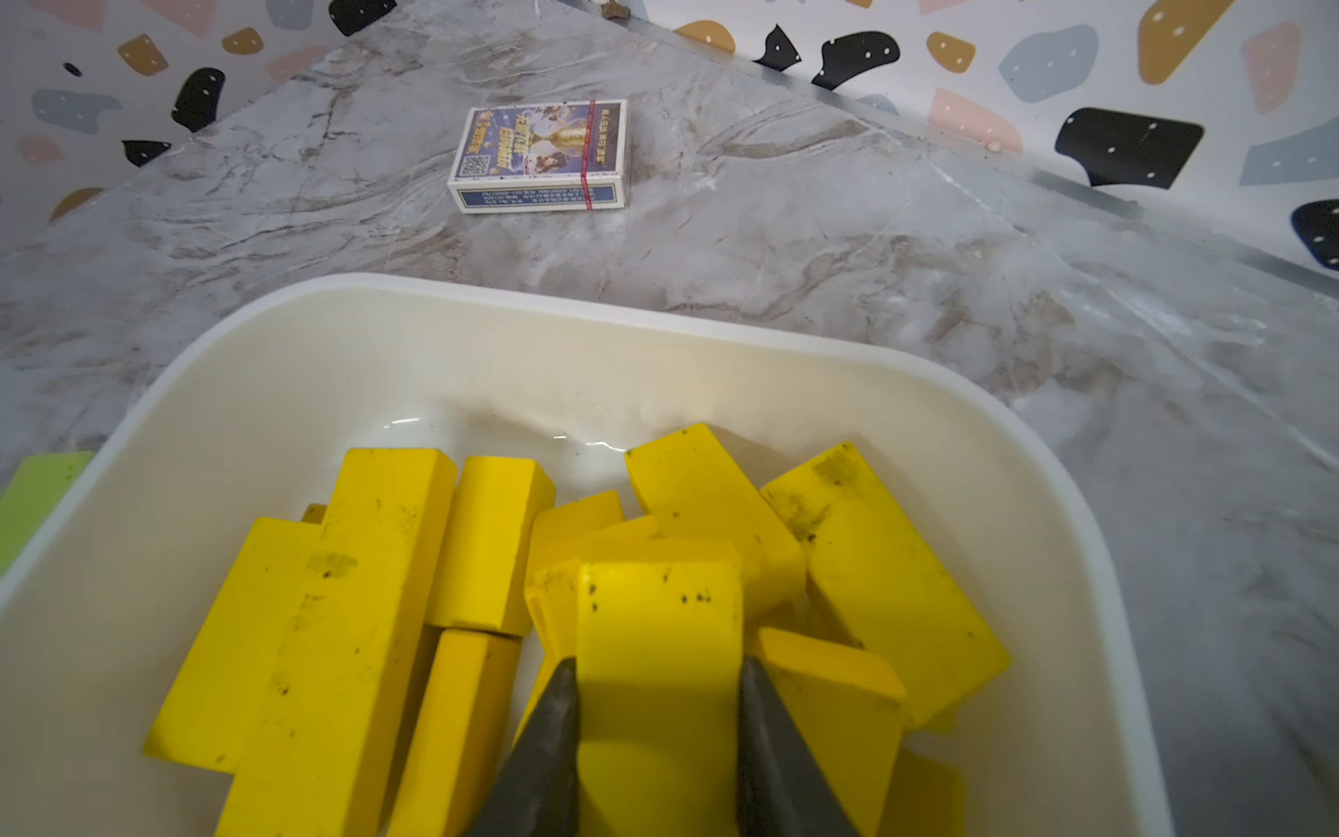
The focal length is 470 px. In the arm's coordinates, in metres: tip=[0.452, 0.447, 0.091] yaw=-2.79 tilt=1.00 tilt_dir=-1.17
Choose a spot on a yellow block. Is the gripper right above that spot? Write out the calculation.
Yellow block: pixel (660, 608)
Going straight down, the gripper lands at: (662, 684)
Gap right in the picture ≈ 0.001 m
Gap up in the picture ≈ 0.009 m
Picture right, in the arm's axes = (cos(yaw), sin(yaw)) = (cos(-2.79), sin(-2.79)) = (-0.939, -0.344)
Picture up, in the arm's axes = (-sin(yaw), cos(yaw)) = (0.344, -0.939)
Move = gap right · picture right + gap up · picture up = 0.001 · (-0.939, -0.344) + 0.009 · (0.344, -0.939) = (0.002, -0.009) m
Target = tip + move = (0.452, 0.447) + (0.002, -0.009) = (0.454, 0.438) m
Length of the move = √(0.002² + (-0.009)²) = 0.009 m
Lined up (within 0.02 m)? 0.009 < 0.02, so yes
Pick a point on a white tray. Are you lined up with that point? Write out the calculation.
White tray: pixel (577, 312)
Going straight down, the gripper lands at: (662, 684)
Gap right in the picture ≈ -0.026 m
Gap up in the picture ≈ 0.087 m
Picture right, in the arm's axes = (cos(yaw), sin(yaw)) = (cos(-2.79), sin(-2.79)) = (-0.939, -0.344)
Picture up, in the arm's axes = (-sin(yaw), cos(yaw)) = (0.344, -0.939)
Move = gap right · picture right + gap up · picture up = -0.026 · (-0.939, -0.344) + 0.087 · (0.344, -0.939) = (0.054, -0.073) m
Target = tip + move = (0.452, 0.447) + (0.054, -0.073) = (0.506, 0.374) m
Length of the move = √(0.054² + (-0.073)²) = 0.091 m
Lined up (within 0.02 m)? 0.091 ≥ 0.02, so no
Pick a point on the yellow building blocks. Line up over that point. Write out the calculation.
Yellow building blocks: pixel (364, 580)
Going straight down, the gripper lands at: (662, 684)
Gap right in the picture ≈ -0.078 m
Gap up in the picture ≈ 0.021 m
Picture right, in the arm's axes = (cos(yaw), sin(yaw)) = (cos(-2.79), sin(-2.79)) = (-0.939, -0.344)
Picture up, in the arm's axes = (-sin(yaw), cos(yaw)) = (0.344, -0.939)
Move = gap right · picture right + gap up · picture up = -0.078 · (-0.939, -0.344) + 0.021 · (0.344, -0.939) = (0.080, 0.007) m
Target = tip + move = (0.452, 0.447) + (0.080, 0.007) = (0.532, 0.454) m
Length of the move = √(0.080² + 0.007²) = 0.080 m
Lined up to begin with (within 0.02 m)? 0.080 ≥ 0.02, so no
